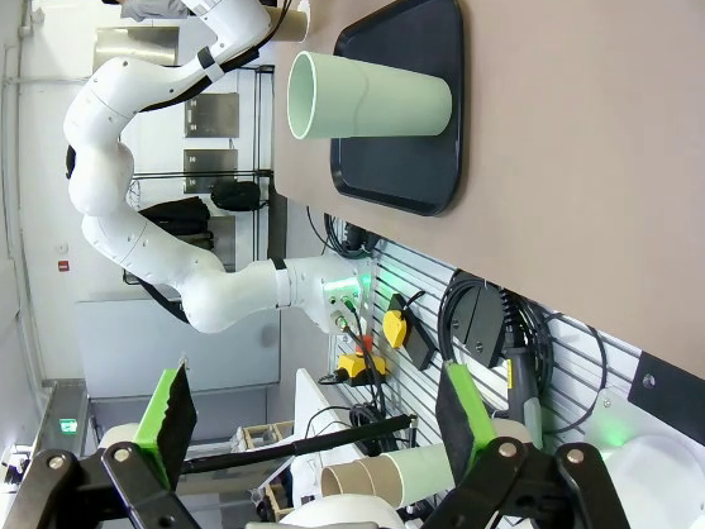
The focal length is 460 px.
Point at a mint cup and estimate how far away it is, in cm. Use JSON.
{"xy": [341, 96], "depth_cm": 40.5}
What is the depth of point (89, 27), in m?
3.689
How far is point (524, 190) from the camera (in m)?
0.369
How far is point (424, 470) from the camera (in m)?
0.588
